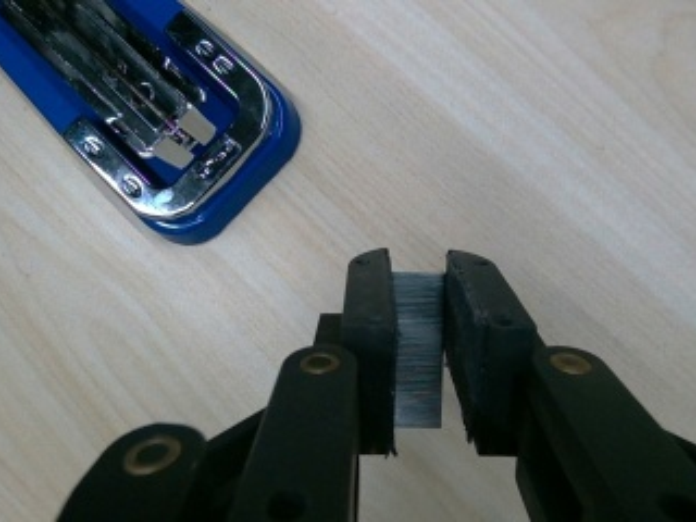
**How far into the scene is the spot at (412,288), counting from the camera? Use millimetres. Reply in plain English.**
The spot at (412,288) is at a depth of 106 mm.

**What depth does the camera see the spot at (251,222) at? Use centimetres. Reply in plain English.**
From the lens, the spot at (251,222) is about 15.1 cm away.

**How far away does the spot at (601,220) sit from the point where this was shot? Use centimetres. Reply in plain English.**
From the viewpoint of this photo, the spot at (601,220) is 13.6 cm away.

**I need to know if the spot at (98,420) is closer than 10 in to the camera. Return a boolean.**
true

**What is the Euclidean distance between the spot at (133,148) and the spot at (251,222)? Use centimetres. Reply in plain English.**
Going straight from the spot at (133,148) to the spot at (251,222) covers 3.9 cm.

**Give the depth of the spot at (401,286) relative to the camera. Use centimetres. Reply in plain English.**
The estimated depth of the spot at (401,286) from the camera is 10.6 cm.

